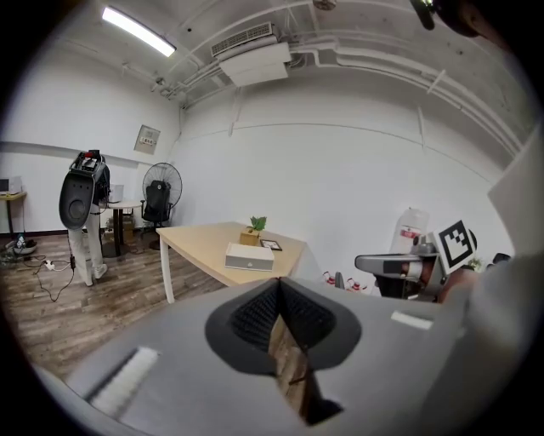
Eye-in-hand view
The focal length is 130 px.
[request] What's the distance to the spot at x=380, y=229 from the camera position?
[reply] It's roughly 1076mm from the lens.
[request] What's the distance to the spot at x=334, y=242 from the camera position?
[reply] It's roughly 1251mm from the lens.
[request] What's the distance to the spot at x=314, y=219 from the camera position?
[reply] It's roughly 1325mm from the lens.
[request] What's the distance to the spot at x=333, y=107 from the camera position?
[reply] It's roughly 1189mm from the lens.
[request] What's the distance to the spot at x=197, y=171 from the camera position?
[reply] It's roughly 2026mm from the lens.
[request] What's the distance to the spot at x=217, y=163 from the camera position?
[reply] It's roughly 1840mm from the lens.
